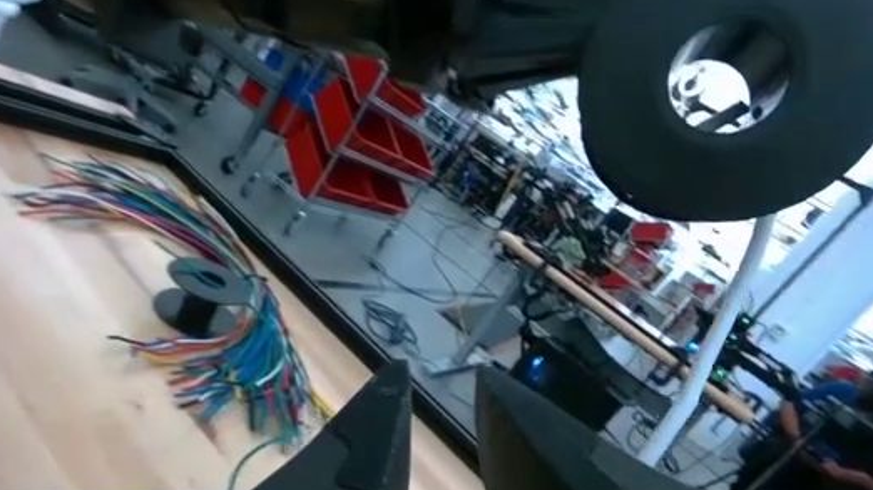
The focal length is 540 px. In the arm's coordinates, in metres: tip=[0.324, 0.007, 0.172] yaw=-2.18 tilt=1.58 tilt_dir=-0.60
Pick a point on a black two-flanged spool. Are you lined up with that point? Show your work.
Black two-flanged spool: pixel (686, 173)
Going straight down, the gripper lands: below the image
Gap right in the image ≈ 0.036 m
Gap up in the image ≈ 0.041 m
Image right, in the arm's axes = (cos(yaw), sin(yaw)) = (cos(-2.18), sin(-2.18)) = (-0.572, -0.820)
Image up, in the arm's axes = (-sin(yaw), cos(yaw)) = (0.820, -0.572)
Move = gap right · image right + gap up · image up = 0.036 · (-0.572, -0.820) + 0.041 · (0.820, -0.572) = (0.013, -0.053) m
Goal = tip + move = (0.324, 0.007) + (0.013, -0.053) = (0.337, -0.046) m
Length of the move = √(0.013² + (-0.053)²) = 0.055 m
Lined up (within 0.02 m)? 0.055 ≥ 0.02, so no
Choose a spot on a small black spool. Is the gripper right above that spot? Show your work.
Small black spool: pixel (188, 306)
Going straight down, the gripper lands: below the image
Gap right in the image ≈ -0.104 m
Gap up in the image ≈ 0.291 m
Image right, in the arm's axes = (cos(yaw), sin(yaw)) = (cos(-2.18), sin(-2.18)) = (-0.572, -0.820)
Image up, in the arm's axes = (-sin(yaw), cos(yaw)) = (0.820, -0.572)
Move = gap right · image right + gap up · image up = -0.104 · (-0.572, -0.820) + 0.291 · (0.820, -0.572) = (0.298, -0.081) m
Goal = tip + move = (0.324, 0.007) + (0.298, -0.081) = (0.622, -0.074) m
Length of the move = √(0.298² + (-0.081)²) = 0.309 m
Lined up (within 0.02 m)? 0.309 ≥ 0.02, so no
